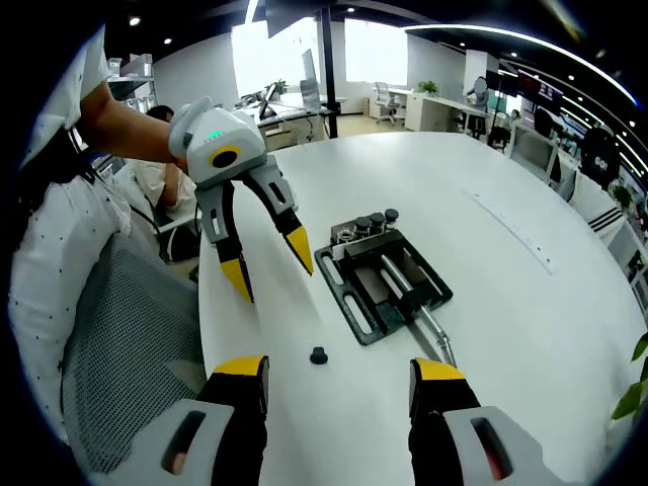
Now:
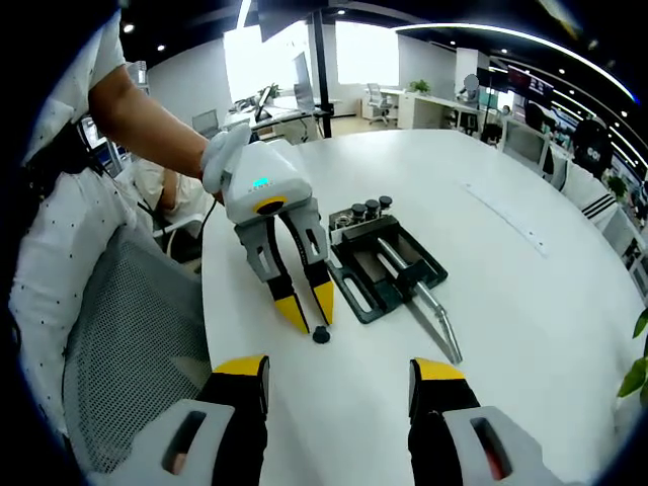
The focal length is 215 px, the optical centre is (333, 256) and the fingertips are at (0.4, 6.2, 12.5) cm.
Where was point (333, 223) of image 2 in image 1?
[335, 236]
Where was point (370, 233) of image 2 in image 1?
[373, 249]
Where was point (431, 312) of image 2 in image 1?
[434, 337]
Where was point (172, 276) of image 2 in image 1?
[168, 284]
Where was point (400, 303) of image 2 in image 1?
[402, 325]
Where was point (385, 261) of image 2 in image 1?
[388, 279]
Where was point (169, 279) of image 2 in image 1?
[165, 287]
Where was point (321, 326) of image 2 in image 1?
[319, 347]
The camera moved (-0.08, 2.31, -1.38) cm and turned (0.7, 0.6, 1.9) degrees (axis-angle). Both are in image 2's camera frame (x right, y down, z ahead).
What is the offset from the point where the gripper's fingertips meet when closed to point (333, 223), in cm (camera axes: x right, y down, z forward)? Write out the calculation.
Same point in image 1: (335, 236)
Lens distortion: small
With the camera's turn undone = (335, 236) rotated by (-0.7, -0.6, -1.9) degrees = (332, 239)
Shift in y = 239 − 223 = 16 px
Pixels from centre = 239 − 256 = -17 px
Depth = (focal length × move down − pixels from centre × move ahead) / shift = (215 × 2.31 − (-17) × (-1.38)) / 16 = (496.65 − 23.46) / 16 = 473.19 / 16 = 29.6 cm
Right of the camera = (x − centre x) × depth / focal length = (333 − 333) × 29.6 / 215 = 0.0 cm
Down from the camera = (y − centre y) × depth / focal length = (223 − 256) × 29.6 / 215 = -4.5 cm
Offset = (right, down, depth) − fingertips = (0.0, -4.5, 29.6) − (0.4, 6.2, 12.5) = (-0.4, -10.7, 17.1) cm
Between the fingers? no
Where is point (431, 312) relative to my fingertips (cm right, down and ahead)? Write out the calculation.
Same point in image 1: (434, 337)
Lens distortion: too large to triangulate
Depth by eye ≈ 23.6 cm
Right of the camera ≈ 12.0 cm
Down from the camera ≈ 6.8 cm
Offset = (right, down, depth) − fingertips = (12.0, 6.8, 23.6) − (0.4, 6.2, 12.5) = (11.6, 0.6, 11.1) cm
Between the fingers? no
